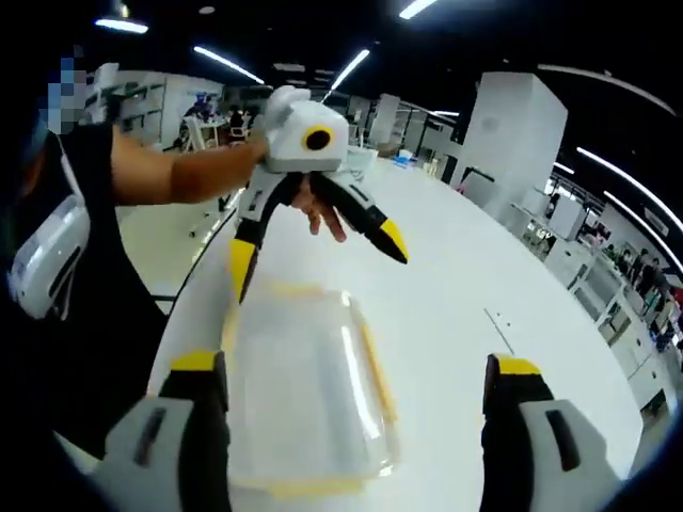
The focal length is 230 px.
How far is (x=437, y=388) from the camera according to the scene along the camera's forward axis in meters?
0.254

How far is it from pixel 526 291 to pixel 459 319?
1.113 ft

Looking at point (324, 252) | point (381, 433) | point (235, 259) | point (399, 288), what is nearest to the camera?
point (235, 259)

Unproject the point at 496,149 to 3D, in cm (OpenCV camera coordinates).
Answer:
(188.6, -144.5, 226.3)

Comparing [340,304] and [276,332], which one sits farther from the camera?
[340,304]

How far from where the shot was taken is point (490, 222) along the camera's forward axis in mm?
985

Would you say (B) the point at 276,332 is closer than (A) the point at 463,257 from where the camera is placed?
Yes

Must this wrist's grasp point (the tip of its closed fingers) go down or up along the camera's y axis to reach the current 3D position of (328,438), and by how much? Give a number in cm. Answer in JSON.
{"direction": "down", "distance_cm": 13.4}

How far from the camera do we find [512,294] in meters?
0.483

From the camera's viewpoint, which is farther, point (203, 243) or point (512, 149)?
point (512, 149)

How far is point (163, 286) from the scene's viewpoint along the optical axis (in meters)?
1.103

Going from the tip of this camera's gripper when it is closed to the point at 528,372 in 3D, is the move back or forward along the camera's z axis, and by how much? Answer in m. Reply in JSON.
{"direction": "back", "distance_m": 0.059}

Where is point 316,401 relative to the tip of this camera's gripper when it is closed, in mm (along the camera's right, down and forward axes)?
(-54, 106, 88)

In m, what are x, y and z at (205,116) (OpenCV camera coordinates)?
(-4.052, -3.904, 4.204)

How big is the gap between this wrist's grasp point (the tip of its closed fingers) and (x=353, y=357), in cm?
16.8

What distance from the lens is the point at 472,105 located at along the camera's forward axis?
2751 mm

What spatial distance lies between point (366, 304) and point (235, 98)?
7.256 m

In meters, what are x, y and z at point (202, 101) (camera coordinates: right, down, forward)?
(-4.081, -4.252, 3.868)

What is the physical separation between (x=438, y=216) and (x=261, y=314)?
2.451 ft

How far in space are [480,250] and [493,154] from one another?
2600 millimetres

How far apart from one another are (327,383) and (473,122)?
148.34 inches

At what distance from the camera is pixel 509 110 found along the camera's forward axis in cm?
189.5

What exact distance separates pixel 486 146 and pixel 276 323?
130.86 inches

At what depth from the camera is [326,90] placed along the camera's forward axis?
16.137 feet

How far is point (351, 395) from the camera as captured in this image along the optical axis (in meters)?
0.231

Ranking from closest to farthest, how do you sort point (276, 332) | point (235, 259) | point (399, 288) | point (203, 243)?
point (235, 259)
point (276, 332)
point (399, 288)
point (203, 243)

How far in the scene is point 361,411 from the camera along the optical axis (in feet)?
0.707
